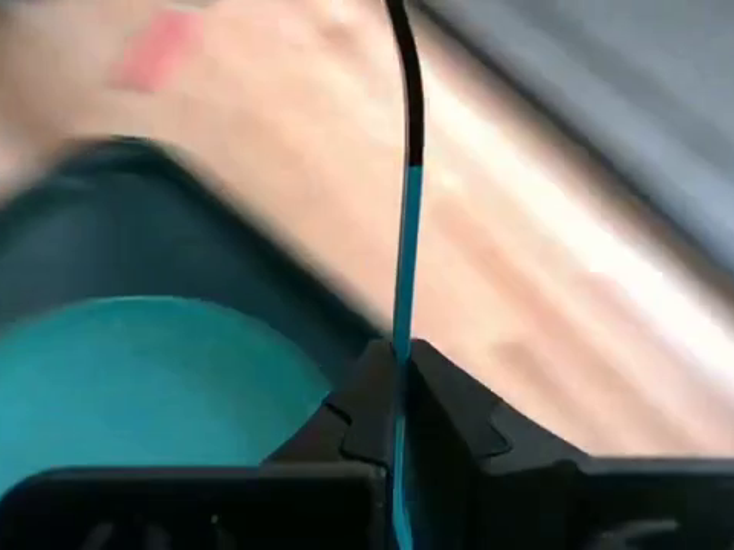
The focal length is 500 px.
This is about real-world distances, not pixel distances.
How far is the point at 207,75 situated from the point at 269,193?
139 millimetres

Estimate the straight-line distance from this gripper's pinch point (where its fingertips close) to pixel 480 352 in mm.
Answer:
247

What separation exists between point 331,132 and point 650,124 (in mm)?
291

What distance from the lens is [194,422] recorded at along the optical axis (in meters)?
0.297

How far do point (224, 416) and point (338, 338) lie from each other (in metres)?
0.089

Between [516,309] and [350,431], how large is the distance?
0.315 metres

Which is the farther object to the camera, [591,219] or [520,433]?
[591,219]

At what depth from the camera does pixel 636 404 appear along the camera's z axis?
337mm

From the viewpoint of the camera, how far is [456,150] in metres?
0.421

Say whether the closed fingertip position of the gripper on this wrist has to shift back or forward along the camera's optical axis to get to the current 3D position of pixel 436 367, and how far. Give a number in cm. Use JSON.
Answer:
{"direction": "back", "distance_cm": 2.0}

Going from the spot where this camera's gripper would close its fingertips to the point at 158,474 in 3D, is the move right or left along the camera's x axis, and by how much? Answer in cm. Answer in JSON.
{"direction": "left", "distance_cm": 2.2}

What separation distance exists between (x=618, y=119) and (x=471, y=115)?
13.6 centimetres

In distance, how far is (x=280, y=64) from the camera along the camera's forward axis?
0.446 m

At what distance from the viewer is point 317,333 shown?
335mm

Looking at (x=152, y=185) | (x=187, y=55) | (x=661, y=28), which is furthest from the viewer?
(x=661, y=28)

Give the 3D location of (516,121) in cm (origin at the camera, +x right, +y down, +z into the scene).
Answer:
(13.2, -13.6, 44.1)

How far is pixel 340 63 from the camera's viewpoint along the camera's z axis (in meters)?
0.454

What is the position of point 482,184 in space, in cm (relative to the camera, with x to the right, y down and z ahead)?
(9.4, -7.4, 40.7)

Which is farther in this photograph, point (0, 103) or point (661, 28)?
point (661, 28)

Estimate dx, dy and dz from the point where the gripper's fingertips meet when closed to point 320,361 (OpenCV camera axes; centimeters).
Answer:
(-3.9, 3.8, 21.9)

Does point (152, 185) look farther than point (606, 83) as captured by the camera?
No

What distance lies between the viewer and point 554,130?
440 millimetres

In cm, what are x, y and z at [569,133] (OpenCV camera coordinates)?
(17.8, -12.5, 44.0)

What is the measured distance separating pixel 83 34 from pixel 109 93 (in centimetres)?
8.1

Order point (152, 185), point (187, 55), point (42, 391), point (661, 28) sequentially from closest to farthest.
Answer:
point (42, 391)
point (152, 185)
point (187, 55)
point (661, 28)

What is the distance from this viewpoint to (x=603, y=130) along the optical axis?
444 mm

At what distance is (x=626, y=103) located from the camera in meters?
0.463
